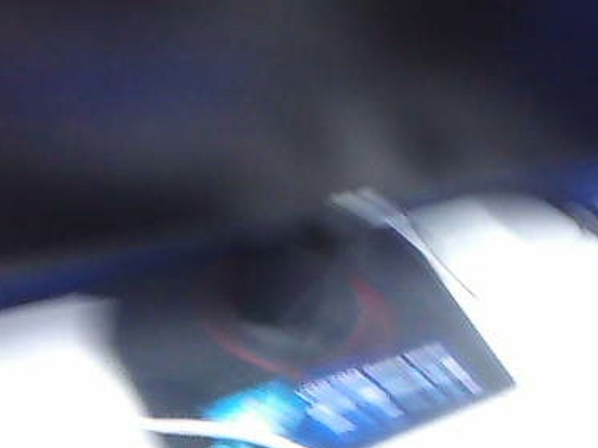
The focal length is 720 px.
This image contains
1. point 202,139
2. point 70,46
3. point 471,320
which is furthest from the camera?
point 471,320

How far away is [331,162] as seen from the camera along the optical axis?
400 millimetres

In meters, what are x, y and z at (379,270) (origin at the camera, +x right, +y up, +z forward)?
(0.064, -0.038, 0.575)

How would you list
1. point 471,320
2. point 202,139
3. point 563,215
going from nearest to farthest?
point 202,139 → point 471,320 → point 563,215

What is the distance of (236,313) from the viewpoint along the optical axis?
51.8 cm

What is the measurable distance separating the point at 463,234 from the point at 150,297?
28.7 cm

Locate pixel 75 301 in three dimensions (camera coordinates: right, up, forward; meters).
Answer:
(-0.155, -0.053, 0.520)

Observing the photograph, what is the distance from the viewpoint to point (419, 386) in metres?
0.483

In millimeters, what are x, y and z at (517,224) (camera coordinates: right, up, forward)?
(207, -1, 671)

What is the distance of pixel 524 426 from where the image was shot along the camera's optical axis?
0.476 meters

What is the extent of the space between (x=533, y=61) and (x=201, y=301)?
0.280m

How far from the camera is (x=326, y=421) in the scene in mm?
450

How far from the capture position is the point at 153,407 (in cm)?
44.8

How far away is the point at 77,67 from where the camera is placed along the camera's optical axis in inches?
12.05

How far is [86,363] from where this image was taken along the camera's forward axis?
0.478 metres

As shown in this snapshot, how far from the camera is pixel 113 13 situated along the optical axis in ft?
0.974

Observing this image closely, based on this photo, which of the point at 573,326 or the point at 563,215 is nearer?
the point at 573,326

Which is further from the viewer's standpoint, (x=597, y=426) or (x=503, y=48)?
(x=597, y=426)

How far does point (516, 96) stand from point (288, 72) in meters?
0.164

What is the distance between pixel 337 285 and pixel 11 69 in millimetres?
290

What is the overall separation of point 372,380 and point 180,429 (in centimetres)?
12.8

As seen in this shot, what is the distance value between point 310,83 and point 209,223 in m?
0.093

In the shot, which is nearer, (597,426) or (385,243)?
(597,426)
